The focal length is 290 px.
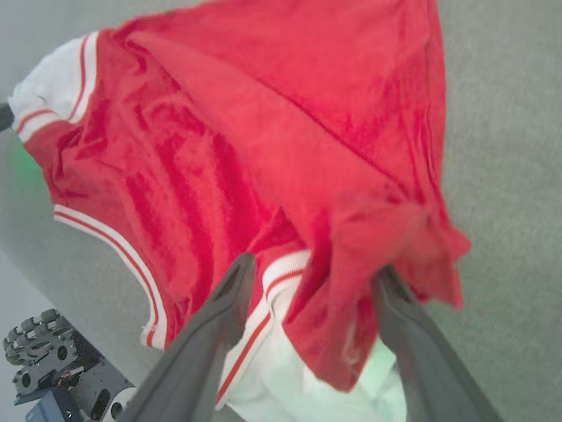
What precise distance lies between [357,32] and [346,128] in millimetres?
77

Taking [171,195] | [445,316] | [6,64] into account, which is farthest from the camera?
[6,64]

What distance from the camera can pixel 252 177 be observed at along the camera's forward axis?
0.20 meters

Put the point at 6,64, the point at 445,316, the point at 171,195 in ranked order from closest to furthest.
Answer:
the point at 445,316
the point at 171,195
the point at 6,64

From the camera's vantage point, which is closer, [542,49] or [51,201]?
[542,49]

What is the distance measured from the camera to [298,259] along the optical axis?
0.579ft

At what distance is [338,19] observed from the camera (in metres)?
0.21

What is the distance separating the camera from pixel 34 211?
0.969ft

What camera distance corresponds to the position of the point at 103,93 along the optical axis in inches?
10.32

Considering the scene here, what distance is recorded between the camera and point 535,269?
150 mm

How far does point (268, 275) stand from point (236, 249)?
1.20 inches

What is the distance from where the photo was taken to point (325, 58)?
0.21 m

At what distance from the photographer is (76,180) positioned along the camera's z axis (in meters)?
0.26

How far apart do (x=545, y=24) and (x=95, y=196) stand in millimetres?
354

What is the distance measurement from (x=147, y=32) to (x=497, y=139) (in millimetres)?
287

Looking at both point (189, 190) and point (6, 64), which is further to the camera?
point (6, 64)

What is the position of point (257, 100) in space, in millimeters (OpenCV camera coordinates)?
(-16, -75, 199)

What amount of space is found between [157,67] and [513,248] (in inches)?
11.56

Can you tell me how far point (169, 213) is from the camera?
217 mm

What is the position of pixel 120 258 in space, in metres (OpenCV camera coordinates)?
(-0.129, 0.039, 0.245)

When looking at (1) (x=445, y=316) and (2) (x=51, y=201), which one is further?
(2) (x=51, y=201)

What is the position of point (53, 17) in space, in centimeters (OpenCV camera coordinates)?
(-26.0, -22.1, 33.7)

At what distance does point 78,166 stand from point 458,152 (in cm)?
29.0
